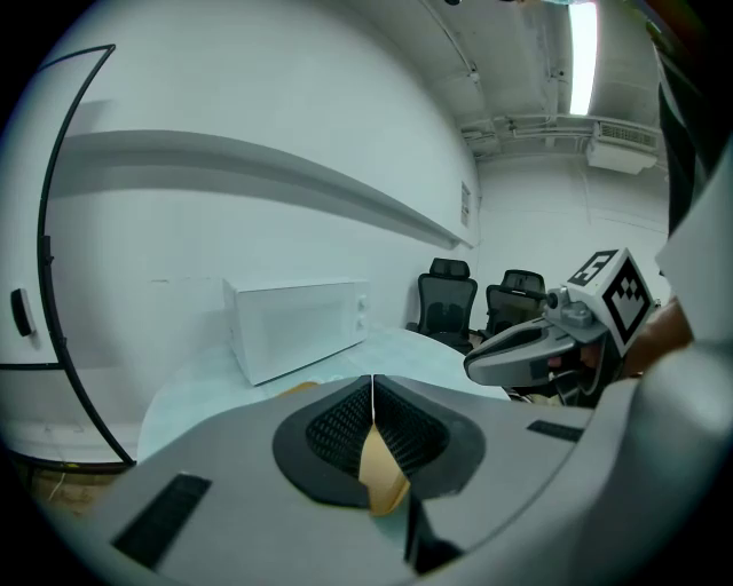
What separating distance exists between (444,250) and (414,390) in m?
2.252

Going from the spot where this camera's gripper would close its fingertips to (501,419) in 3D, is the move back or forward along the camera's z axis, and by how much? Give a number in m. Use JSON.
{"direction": "back", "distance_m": 0.066}

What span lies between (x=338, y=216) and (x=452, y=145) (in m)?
1.916

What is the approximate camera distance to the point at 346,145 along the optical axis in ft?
2.271

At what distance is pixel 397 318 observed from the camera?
1505 mm

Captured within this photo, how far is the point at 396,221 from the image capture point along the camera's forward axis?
4.234ft

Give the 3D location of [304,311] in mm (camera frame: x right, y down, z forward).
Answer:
(-172, 55, 448)

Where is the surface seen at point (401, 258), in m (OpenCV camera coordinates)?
(0.277, -0.279, 1.405)

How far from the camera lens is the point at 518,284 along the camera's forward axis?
3.340 ft

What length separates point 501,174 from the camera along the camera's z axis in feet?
7.086

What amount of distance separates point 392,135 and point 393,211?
1.746ft

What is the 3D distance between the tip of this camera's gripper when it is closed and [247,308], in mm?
353

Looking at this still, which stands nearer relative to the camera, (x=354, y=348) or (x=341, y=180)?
(x=354, y=348)

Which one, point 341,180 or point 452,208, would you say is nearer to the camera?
point 341,180

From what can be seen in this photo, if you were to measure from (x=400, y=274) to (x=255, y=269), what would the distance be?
3.508ft

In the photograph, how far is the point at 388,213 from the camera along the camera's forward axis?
1207 mm

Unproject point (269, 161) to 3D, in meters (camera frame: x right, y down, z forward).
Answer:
(-0.415, -0.549, 0.571)

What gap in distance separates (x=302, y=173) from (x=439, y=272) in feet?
4.126

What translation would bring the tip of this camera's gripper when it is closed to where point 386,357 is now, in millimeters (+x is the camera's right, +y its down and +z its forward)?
(58, 184, 484)

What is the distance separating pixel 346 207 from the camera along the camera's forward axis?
0.945 metres

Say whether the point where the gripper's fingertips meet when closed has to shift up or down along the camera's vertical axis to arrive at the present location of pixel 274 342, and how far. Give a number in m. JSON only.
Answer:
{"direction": "down", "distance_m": 0.075}

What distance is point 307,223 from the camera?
801 millimetres

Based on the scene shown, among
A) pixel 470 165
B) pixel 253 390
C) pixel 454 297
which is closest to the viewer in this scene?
pixel 253 390

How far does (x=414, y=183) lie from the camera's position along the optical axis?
1127 mm

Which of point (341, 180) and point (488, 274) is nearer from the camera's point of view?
point (341, 180)

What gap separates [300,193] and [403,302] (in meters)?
1.174

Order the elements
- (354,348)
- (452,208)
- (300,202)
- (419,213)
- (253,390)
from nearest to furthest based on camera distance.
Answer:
(253,390) → (354,348) → (300,202) → (419,213) → (452,208)
